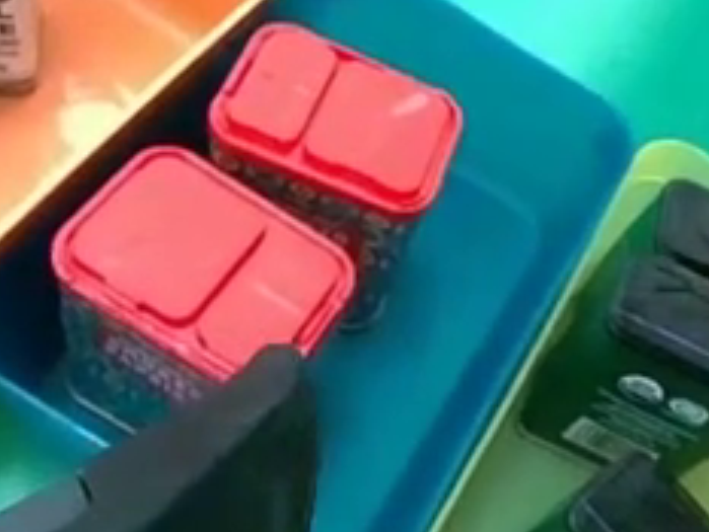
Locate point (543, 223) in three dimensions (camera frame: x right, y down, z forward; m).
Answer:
(0.075, -0.017, 0.381)

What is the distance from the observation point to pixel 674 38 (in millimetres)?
453

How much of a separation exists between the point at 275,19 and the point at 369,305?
100 mm

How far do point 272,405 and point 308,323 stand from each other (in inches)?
6.39

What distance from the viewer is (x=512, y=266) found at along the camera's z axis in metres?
0.37

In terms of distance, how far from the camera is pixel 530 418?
0.33m

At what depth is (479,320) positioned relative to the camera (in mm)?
362

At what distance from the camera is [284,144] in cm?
27.7

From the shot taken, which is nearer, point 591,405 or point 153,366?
point 153,366

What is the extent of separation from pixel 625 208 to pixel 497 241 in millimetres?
55

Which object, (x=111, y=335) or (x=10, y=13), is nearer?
(x=111, y=335)

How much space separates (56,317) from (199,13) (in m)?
0.13

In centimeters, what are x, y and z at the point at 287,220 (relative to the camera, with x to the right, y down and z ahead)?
(-1.6, -1.2, 26.6)

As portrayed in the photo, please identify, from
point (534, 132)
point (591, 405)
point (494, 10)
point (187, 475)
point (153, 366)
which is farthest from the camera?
point (494, 10)

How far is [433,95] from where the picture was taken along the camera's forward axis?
0.30 metres

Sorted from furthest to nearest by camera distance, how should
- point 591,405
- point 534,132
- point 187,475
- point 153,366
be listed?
point 534,132 → point 591,405 → point 153,366 → point 187,475

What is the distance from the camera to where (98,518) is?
0.235ft

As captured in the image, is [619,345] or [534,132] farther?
[534,132]

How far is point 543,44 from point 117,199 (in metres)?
0.24

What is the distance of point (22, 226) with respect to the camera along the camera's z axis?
260 millimetres

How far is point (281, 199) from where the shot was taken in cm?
29.0

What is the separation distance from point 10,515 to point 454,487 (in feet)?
0.65

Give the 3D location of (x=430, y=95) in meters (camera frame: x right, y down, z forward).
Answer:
(0.024, -0.052, 0.300)
